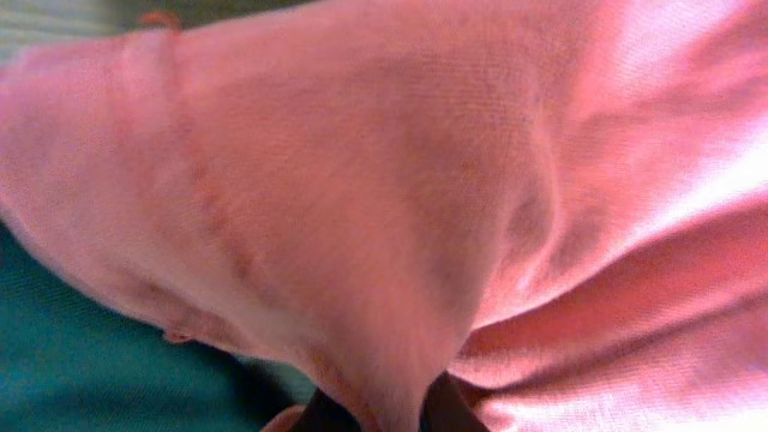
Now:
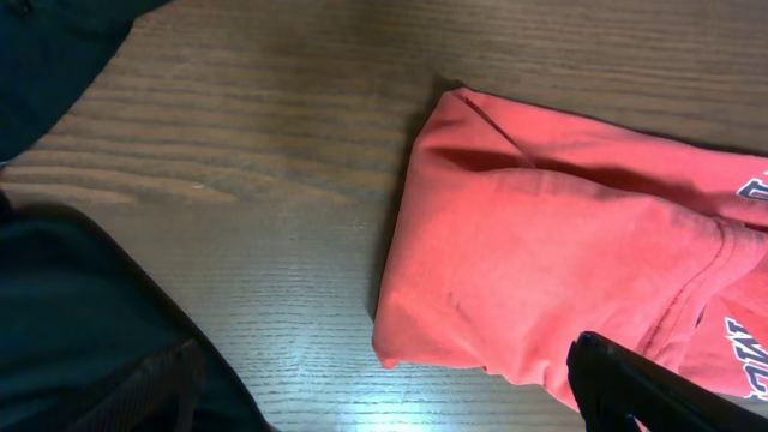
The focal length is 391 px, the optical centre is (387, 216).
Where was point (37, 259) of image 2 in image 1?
out of view
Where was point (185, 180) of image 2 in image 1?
out of view
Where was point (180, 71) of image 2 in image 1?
out of view
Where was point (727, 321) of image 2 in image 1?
out of view
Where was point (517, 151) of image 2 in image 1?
out of view
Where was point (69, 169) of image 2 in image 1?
out of view
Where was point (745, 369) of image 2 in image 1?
out of view
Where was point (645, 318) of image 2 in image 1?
out of view
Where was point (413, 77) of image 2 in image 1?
out of view
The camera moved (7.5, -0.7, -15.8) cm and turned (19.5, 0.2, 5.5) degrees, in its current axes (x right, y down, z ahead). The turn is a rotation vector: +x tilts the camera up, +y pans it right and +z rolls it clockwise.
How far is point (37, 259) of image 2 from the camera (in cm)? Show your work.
In image 1: out of view, so can't triangulate
Estimated depth ≈ 22.2 cm
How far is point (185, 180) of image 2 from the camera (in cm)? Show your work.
In image 1: out of view, so can't triangulate
Estimated depth ≈ 24.6 cm
